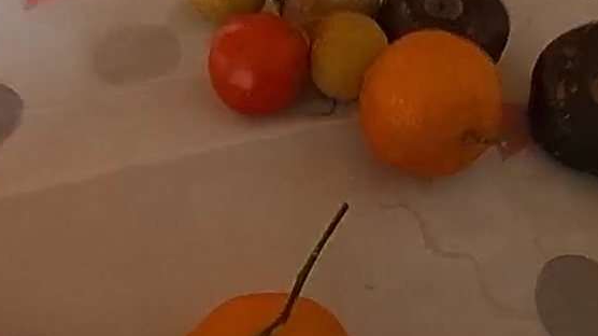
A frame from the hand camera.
An arrow drawn on the photo from the large round orange at pixel (432, 92) to the red tomato at pixel (258, 57) points which way horizontally, left or right?
left

If you counted objects on each side of the photo's vertical midline, which side's count, left or right, would include the large round orange at pixel (432, 92)?
right

